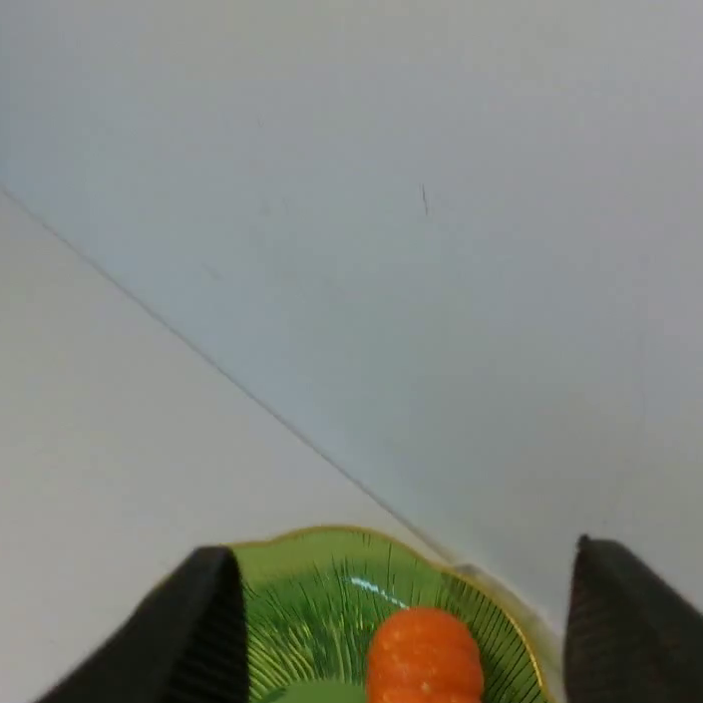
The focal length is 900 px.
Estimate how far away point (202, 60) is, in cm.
38.4
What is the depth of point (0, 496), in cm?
49.8
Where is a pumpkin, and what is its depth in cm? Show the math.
Location: (424, 662)
Endpoints: (368, 662), (480, 662)
Span in pixels = 480 - 368 = 112 px
Physical span ~ 5.3 cm
Distance = focal length * physical span / span in pixels = 900 * 5.3 / 112 = 42.6 cm
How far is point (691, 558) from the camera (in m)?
0.369
